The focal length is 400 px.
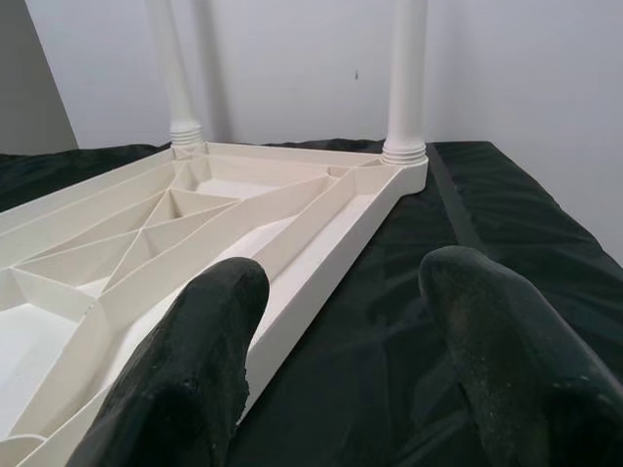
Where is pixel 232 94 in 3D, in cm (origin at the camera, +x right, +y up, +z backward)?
(-11.9, 20.2, -59.4)

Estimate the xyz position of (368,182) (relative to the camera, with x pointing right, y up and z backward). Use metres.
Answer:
(0.055, 0.045, -0.382)

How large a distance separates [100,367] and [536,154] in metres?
0.536

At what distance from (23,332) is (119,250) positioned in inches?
3.44

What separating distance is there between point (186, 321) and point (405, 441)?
0.141 meters

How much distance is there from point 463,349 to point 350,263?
0.667 feet

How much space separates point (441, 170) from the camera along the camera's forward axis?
469 millimetres

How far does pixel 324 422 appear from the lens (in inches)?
7.10

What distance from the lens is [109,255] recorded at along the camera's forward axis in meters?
0.310

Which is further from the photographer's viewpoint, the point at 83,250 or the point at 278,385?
the point at 83,250

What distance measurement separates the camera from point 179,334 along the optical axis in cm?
6.6

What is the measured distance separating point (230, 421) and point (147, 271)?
0.706 ft

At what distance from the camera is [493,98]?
0.500 m

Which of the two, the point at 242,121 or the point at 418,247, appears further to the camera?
the point at 242,121

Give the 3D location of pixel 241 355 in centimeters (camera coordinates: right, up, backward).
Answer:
(-1.4, -2.6, -8.0)

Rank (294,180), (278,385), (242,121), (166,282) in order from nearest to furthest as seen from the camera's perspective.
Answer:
(278,385)
(166,282)
(294,180)
(242,121)

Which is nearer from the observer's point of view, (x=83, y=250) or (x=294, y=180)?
(x=83, y=250)

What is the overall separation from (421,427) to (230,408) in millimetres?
131

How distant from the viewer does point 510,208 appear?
1.200 ft

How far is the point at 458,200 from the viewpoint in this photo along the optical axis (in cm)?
38.8

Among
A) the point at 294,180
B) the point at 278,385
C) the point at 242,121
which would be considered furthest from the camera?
the point at 242,121

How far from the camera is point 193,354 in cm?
6.3

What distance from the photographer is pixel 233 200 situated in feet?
1.150
